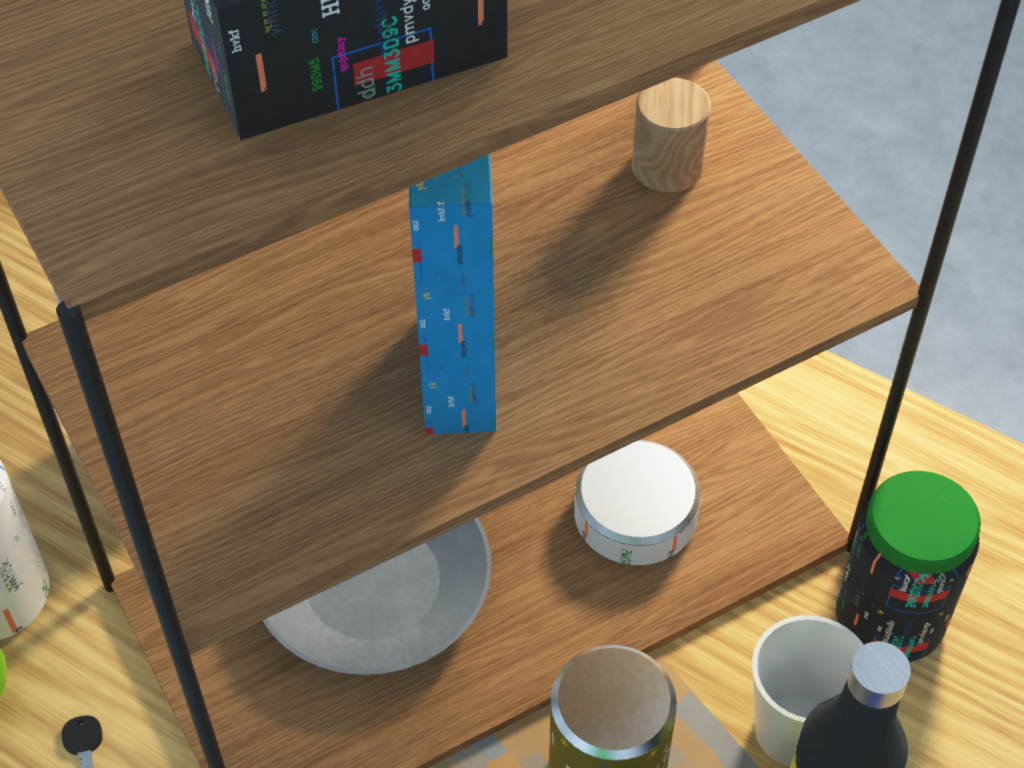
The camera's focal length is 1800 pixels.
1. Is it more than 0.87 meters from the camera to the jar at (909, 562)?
Yep.
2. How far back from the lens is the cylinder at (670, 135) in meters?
1.022
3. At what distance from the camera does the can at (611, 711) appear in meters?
1.049
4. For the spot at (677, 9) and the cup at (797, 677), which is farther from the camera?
cup at (797, 677)
